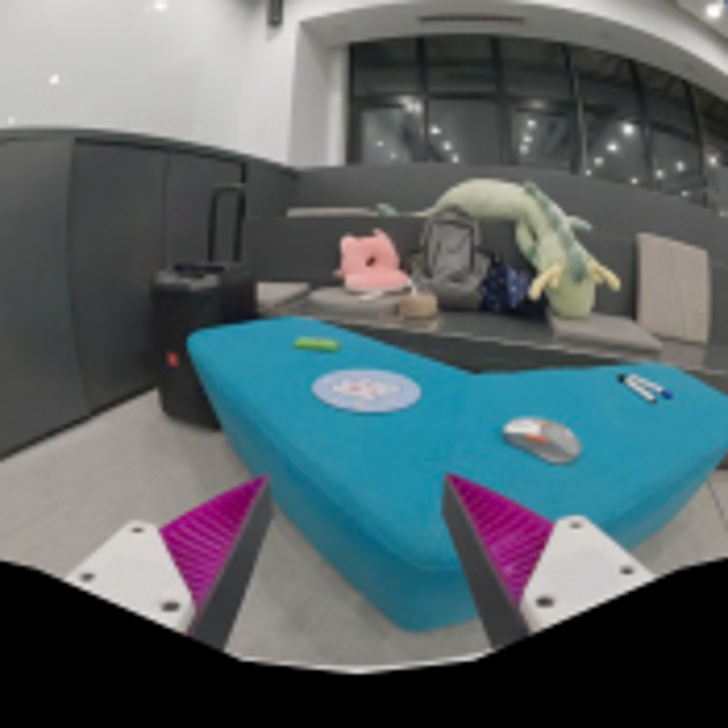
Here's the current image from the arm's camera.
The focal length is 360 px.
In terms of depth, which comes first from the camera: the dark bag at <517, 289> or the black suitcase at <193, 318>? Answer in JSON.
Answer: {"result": "black suitcase"}
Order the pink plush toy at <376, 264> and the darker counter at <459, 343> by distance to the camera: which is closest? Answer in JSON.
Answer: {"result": "darker counter"}
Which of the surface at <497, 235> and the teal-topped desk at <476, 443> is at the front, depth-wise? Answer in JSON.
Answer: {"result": "teal-topped desk at <476, 443>"}
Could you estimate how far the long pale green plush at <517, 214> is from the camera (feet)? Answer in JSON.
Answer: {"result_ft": 5}
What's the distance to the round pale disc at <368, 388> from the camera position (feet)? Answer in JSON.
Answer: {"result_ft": 2}
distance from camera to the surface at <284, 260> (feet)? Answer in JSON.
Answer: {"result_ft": 6}
